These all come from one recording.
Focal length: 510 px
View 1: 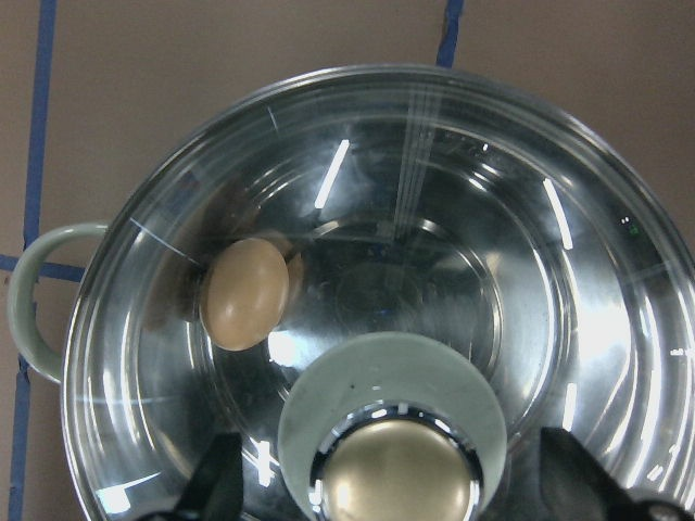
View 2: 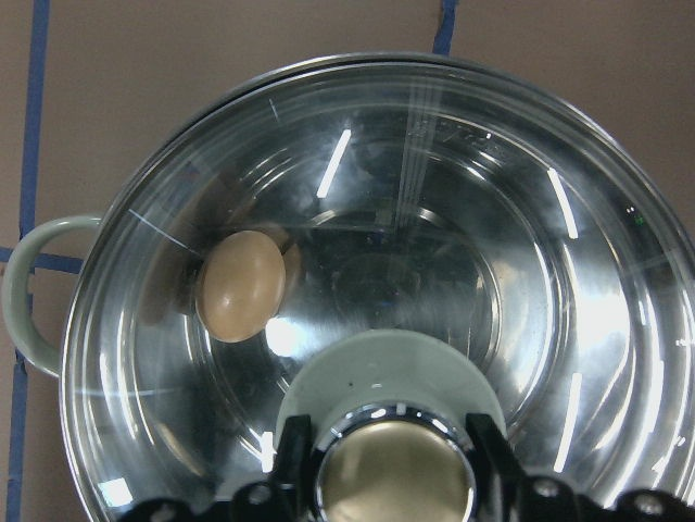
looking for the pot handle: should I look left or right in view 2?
left
